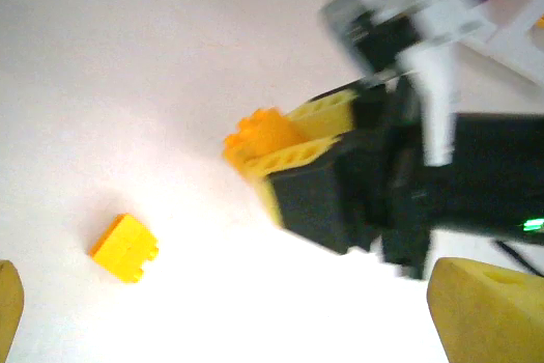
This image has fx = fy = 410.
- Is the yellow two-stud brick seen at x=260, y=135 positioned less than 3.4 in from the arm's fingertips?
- no
